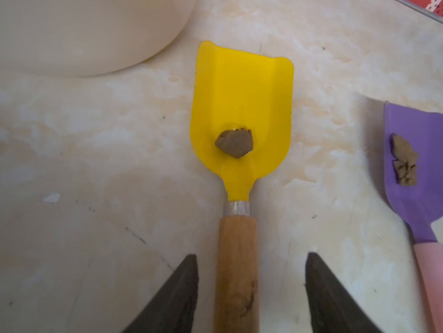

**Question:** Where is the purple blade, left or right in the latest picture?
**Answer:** right

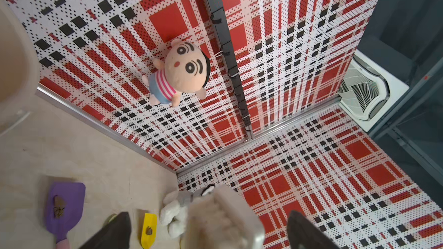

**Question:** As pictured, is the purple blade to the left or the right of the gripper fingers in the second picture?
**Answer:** left

